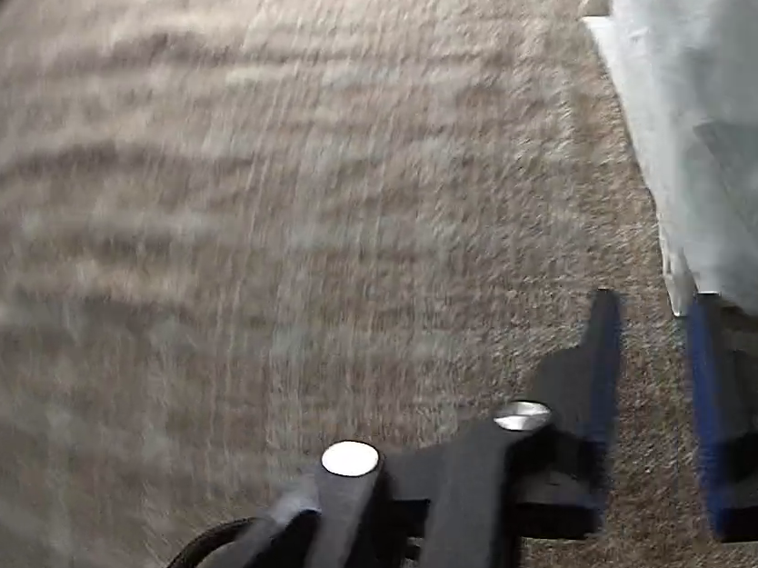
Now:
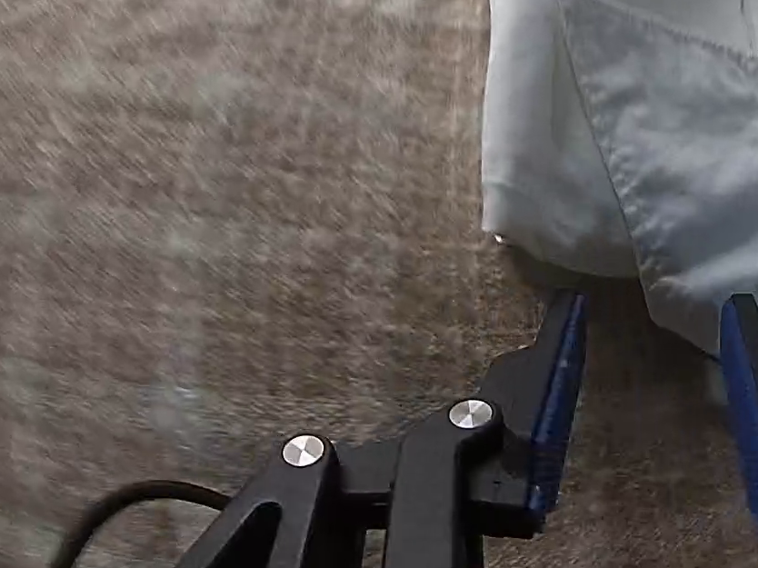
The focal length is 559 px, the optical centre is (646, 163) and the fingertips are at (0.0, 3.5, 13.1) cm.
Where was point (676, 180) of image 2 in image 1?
out of view
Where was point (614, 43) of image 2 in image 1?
[753, 154]
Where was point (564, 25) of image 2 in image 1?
[711, 155]
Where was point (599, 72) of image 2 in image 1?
[747, 180]
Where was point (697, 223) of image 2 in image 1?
out of view
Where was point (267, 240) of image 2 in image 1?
[499, 340]
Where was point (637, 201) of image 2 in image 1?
out of view
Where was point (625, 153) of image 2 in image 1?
out of view
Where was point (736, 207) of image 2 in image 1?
out of view
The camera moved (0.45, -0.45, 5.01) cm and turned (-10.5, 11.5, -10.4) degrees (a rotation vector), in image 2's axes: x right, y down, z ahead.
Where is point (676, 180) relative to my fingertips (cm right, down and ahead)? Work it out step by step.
In image 1: out of view, so can't triangulate
Depth: about 14.0 cm
Right of the camera = (x - centre x) * depth / focal length = (676 - 646) * 14.0 / 559 = 0.8 cm
Down from the camera = (y - centre y) * depth / focal length = (180 - 163) * 14.0 / 559 = 0.4 cm
Offset = (right, down, depth) - fingertips = (0.8, 0.4, 14.0) - (0.0, 3.5, 13.1) = (0.8, -3.1, 0.9) cm
If I closed now, would that point be between the fingertips? no
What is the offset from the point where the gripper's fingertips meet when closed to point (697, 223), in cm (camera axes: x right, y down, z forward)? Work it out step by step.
In image 1: out of view, so can't triangulate
Depth: about 14.0 cm
Right of the camera = (x - centre x) * depth / focal length = (697 - 646) * 14.0 / 559 = 1.3 cm
Down from the camera = (y - centre y) * depth / focal length = (223 - 163) * 14.0 / 559 = 1.5 cm
Offset = (right, down, depth) - fingertips = (1.3, 1.5, 14.0) - (0.0, 3.5, 13.1) = (1.3, -2.0, 0.9) cm
If I closed now, would that point be between the fingertips? maybe
